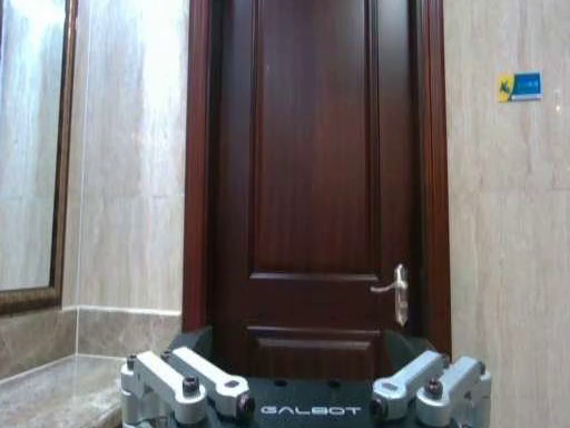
Is the point at (538,264) farther from the camera than the point at (21,75), or is it the other way around?
(1) the point at (538,264)
(2) the point at (21,75)

(2) the point at (21,75)

distance camera the point at (129,94)
(1) 1.0 feet
(2) 0.5 feet
(3) 2.0 feet
(4) 4.2 feet

(4) 4.2 feet

What's the depth to the point at (429,81)?
(1) 3.8 feet
(2) 1.9 feet
(3) 0.5 feet
(4) 1.0 feet

(1) 3.8 feet

What's the camera's distance to the point at (84,322)?
(1) 4.0 feet
(2) 6.1 feet

(1) 4.0 feet

What's the distance to the point at (419,292) from the camera position?
(1) 3.9 feet
(2) 6.6 feet
(3) 11.4 feet

(1) 3.9 feet

